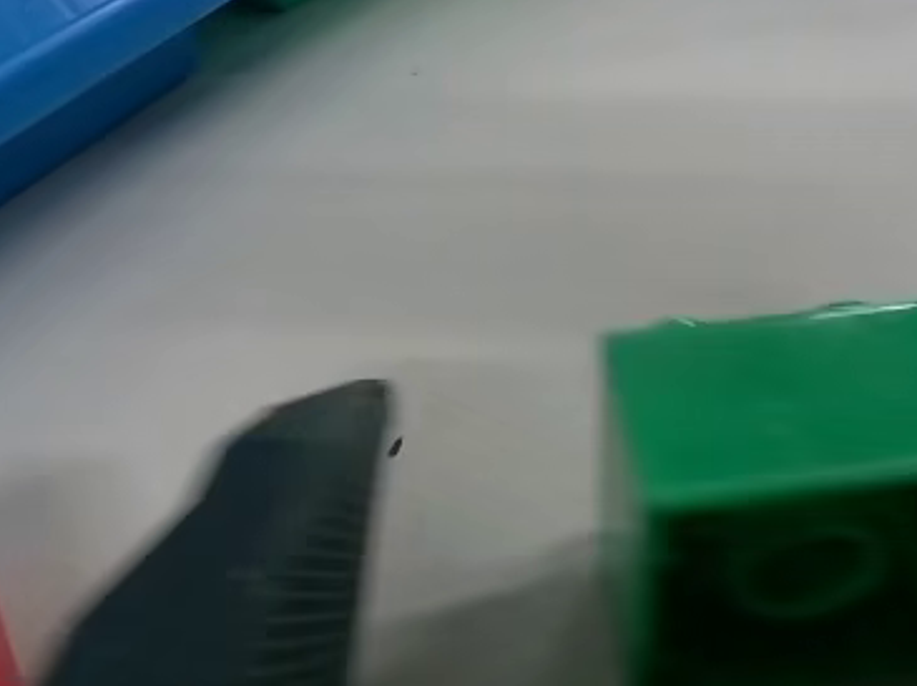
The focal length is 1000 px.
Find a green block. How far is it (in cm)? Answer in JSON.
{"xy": [810, 478], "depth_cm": 7.4}
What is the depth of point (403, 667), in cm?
9.8
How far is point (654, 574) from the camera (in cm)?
8.0
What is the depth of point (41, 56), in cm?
13.1
